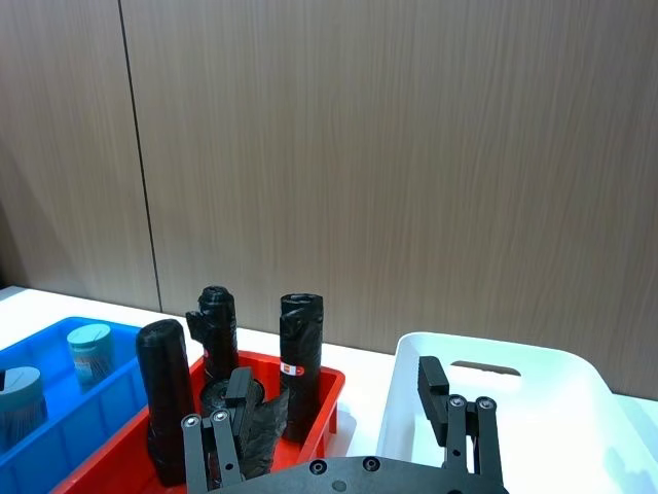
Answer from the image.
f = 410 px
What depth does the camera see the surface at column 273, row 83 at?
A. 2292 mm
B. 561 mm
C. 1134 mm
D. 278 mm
B.
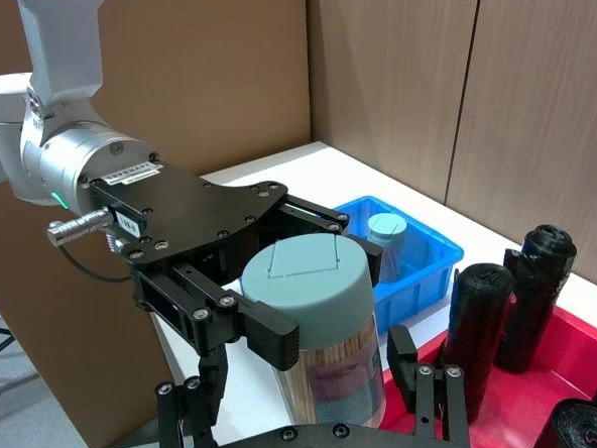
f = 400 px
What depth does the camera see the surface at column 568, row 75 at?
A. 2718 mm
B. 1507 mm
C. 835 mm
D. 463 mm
D.
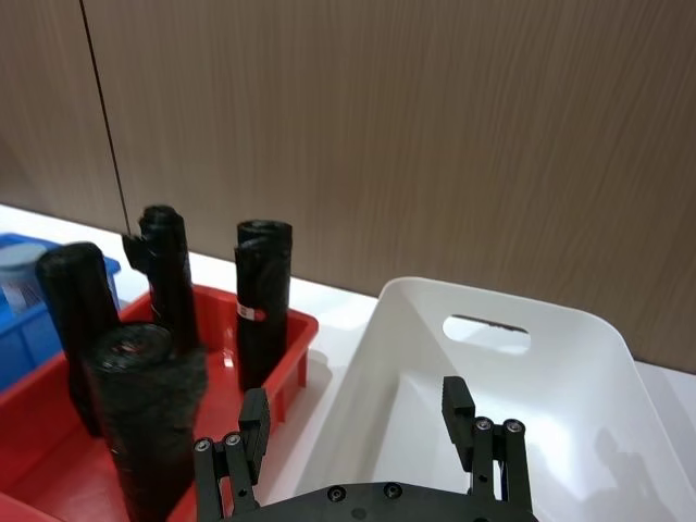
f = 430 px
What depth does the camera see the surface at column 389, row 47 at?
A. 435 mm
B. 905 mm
A.
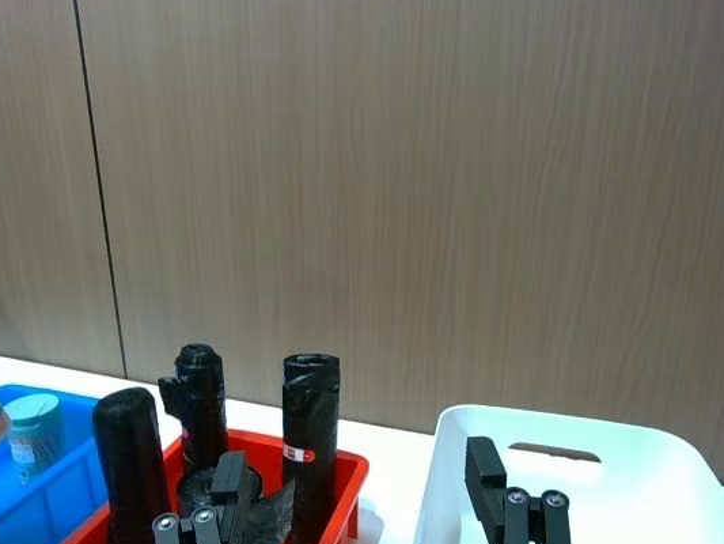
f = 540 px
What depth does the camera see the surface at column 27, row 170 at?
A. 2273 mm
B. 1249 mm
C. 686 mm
C.
